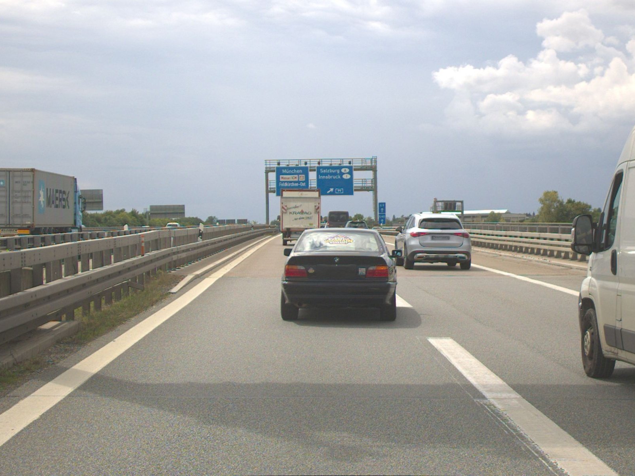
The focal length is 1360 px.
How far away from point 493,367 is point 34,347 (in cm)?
500

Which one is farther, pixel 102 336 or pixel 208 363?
pixel 102 336

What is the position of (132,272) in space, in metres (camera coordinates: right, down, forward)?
(-2.99, 0.55, 22.01)

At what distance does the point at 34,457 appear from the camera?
342 inches

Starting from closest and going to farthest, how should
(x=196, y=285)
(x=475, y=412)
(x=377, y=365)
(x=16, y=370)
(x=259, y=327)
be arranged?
(x=475, y=412), (x=16, y=370), (x=377, y=365), (x=259, y=327), (x=196, y=285)

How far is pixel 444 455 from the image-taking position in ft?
28.8

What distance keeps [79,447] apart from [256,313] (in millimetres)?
12433

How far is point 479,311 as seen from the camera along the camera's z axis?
21.9m

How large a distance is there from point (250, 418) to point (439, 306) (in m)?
13.3

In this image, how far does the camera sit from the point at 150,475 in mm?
8091

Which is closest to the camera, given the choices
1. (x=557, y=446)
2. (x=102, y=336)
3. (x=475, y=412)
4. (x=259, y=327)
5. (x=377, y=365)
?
(x=557, y=446)

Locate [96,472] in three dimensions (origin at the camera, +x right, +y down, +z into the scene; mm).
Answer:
(-1325, 1399, 8182)

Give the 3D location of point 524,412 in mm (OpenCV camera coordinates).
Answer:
(1632, 1371, 10707)

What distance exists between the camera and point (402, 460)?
8527mm

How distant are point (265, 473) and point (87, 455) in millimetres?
1294

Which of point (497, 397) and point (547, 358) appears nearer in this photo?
point (497, 397)

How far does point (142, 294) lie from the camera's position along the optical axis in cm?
2467

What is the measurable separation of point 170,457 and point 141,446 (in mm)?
528

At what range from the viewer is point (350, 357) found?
14706 millimetres

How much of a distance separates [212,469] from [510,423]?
284 cm

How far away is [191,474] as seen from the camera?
809 centimetres

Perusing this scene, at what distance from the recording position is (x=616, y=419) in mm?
10377

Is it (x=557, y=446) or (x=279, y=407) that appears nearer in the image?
(x=557, y=446)
